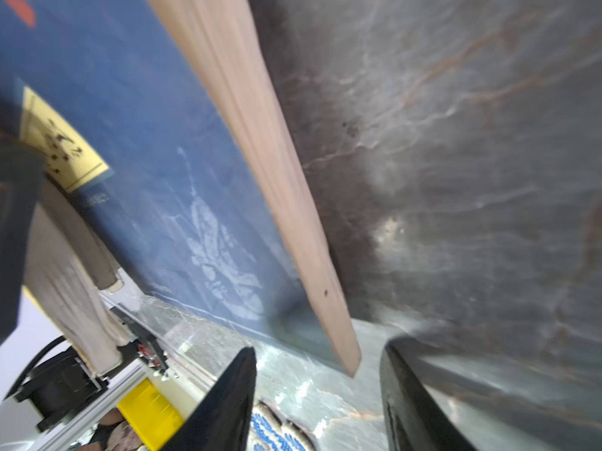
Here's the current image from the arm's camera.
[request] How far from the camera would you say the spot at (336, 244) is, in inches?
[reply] It's roughly 3.4 in from the lens.
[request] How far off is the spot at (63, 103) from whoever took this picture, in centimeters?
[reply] Depth: 7.7 cm.
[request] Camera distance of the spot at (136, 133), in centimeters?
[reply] 6.5 cm, roughly.
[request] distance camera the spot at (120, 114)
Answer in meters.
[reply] The depth is 0.064 m.
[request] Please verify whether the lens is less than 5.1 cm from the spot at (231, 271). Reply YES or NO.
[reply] NO
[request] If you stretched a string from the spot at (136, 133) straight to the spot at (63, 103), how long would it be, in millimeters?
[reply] It's about 32 mm.
